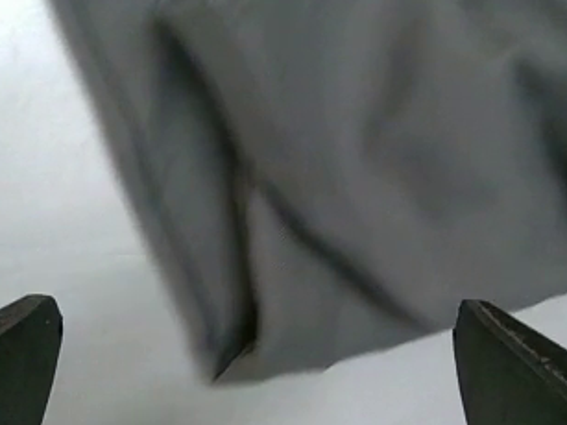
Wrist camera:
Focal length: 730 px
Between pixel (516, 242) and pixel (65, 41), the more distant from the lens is pixel (516, 242).
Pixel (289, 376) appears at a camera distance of 10 inches.
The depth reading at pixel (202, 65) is 9 inches.
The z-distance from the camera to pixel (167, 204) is 9 inches.
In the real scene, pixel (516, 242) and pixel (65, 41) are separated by 8 inches, point to point.
